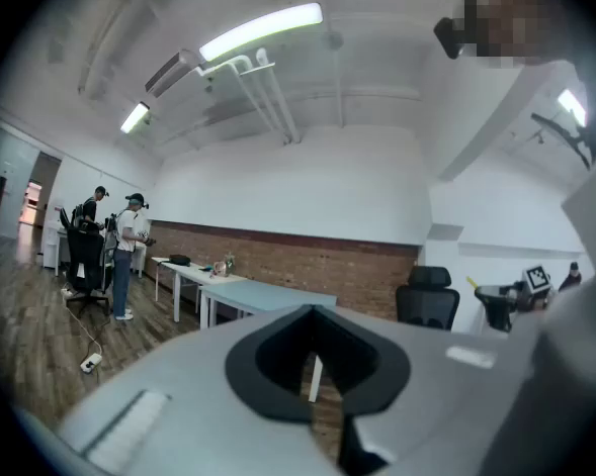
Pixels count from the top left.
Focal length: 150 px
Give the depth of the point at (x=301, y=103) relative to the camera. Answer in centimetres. 163cm
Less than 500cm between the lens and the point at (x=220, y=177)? yes
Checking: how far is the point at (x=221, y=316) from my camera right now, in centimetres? 221cm
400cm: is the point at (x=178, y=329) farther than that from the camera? no
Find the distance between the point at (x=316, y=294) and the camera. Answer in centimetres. 168cm
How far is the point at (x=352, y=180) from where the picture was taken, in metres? 1.69m
